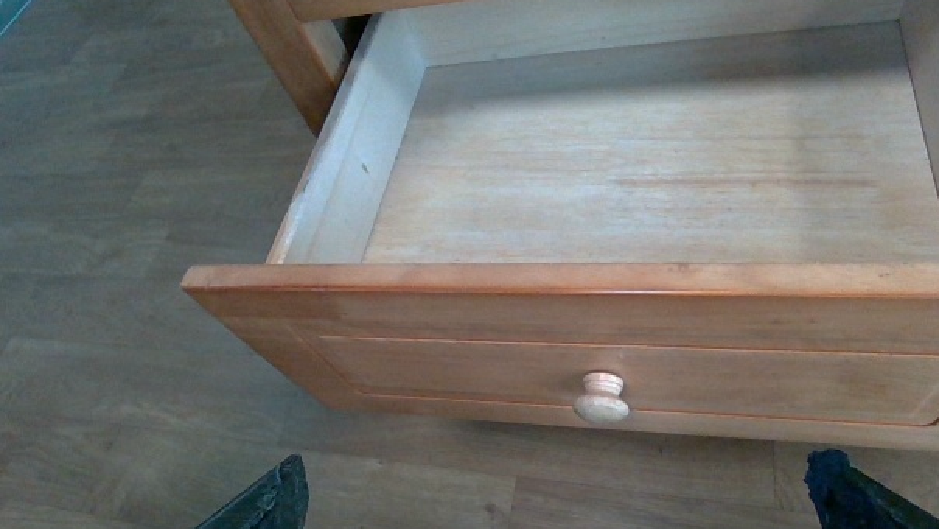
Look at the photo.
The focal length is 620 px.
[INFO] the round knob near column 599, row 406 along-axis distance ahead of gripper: 5.6in.
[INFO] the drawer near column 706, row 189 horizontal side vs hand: Right.
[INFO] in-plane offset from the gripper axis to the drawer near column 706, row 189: Right 4.6in, down 1.6in.
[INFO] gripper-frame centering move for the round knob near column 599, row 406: Right 1.4in, down 3.7in.
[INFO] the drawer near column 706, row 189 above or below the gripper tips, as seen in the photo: Above.
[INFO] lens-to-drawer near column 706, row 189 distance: 14.6in.
